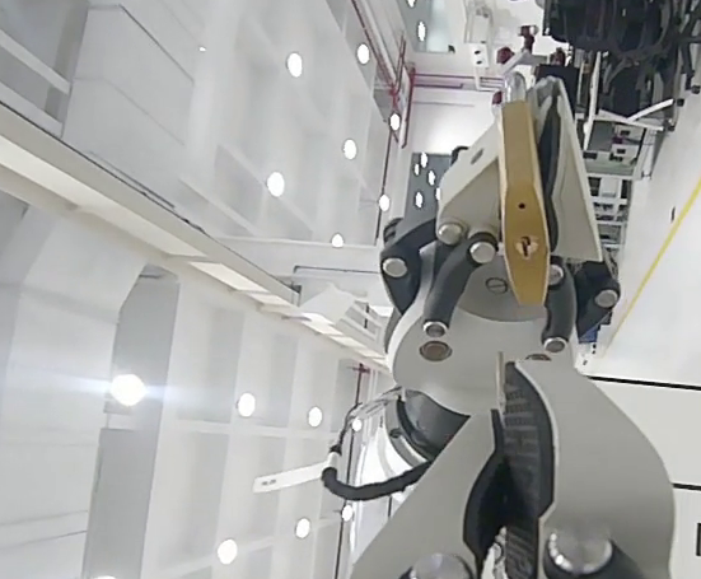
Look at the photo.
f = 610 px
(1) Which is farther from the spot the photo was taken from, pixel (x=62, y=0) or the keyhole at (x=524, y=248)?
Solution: Pixel (x=62, y=0), I'd say.
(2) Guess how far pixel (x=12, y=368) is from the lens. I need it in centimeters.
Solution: Depth: 336.5 centimeters.
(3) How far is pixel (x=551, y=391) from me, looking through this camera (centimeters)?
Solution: Approximately 10.7 centimeters.
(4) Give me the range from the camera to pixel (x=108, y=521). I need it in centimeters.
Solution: Roughly 404.9 centimeters.
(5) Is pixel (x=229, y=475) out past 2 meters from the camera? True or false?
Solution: true
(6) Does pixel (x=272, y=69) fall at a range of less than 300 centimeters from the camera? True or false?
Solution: false
